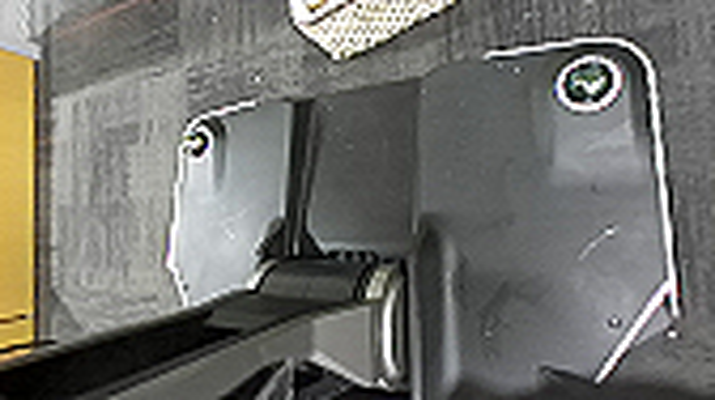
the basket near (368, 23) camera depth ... 593 mm
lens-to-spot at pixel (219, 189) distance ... 577 mm
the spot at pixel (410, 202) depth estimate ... 467 mm
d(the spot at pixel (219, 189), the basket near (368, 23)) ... 354 mm
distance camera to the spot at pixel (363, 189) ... 502 mm
